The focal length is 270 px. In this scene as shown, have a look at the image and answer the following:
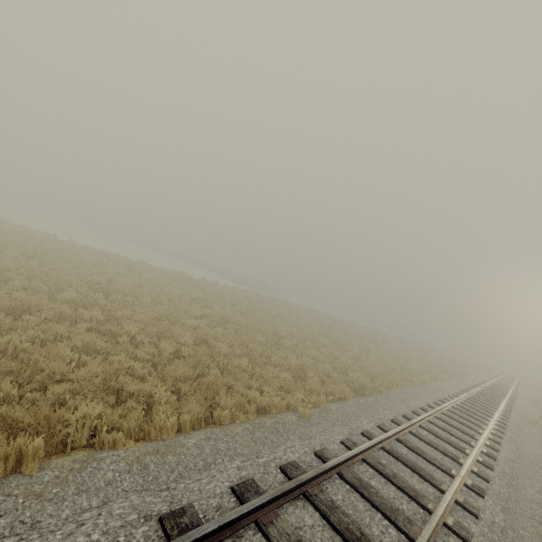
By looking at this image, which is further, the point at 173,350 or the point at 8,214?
the point at 8,214

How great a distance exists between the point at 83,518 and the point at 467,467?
26.5ft

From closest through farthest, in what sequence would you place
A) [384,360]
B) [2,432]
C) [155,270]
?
[2,432]
[384,360]
[155,270]

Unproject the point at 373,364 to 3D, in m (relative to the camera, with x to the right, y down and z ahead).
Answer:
(6.85, 6.28, 18.19)

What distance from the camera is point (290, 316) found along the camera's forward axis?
26.2 m

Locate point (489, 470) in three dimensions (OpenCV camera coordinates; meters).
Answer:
(6.05, 5.51, 7.48)

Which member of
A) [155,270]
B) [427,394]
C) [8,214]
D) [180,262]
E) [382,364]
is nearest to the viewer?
[427,394]

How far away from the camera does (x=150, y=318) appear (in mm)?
10727

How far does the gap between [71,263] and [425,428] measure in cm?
1860

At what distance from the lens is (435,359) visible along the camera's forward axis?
107 feet

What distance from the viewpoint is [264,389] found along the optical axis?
8461 millimetres

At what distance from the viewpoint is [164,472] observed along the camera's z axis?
4004 mm

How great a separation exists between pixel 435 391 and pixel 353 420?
10.5 meters

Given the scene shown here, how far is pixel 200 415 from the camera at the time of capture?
590cm

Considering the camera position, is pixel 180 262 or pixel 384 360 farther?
pixel 180 262

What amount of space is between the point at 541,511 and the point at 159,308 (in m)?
13.7

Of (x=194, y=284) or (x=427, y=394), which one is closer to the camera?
(x=427, y=394)

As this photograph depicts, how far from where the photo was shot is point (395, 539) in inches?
160

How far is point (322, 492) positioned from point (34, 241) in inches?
903

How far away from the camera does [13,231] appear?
1895cm

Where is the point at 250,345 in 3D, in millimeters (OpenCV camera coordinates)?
(-897, 3202, 11711)
